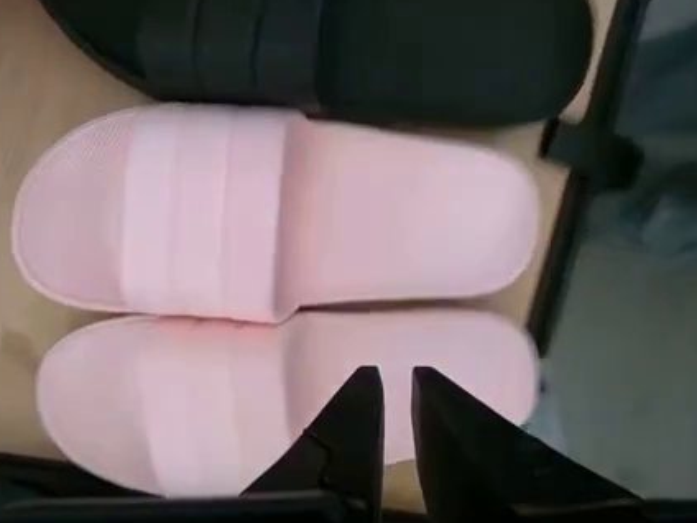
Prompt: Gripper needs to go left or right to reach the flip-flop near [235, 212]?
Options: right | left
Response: left

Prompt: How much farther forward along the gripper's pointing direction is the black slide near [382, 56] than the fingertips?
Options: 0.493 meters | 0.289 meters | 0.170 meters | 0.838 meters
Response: 0.170 meters

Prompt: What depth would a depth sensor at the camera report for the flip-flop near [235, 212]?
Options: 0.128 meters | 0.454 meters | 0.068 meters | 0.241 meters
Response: 0.241 meters

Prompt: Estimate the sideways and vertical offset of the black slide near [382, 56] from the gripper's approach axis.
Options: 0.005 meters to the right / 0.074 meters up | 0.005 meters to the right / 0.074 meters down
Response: 0.005 meters to the right / 0.074 meters up

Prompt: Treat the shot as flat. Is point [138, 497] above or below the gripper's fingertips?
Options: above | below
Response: below

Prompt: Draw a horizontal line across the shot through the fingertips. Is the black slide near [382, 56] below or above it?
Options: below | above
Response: above

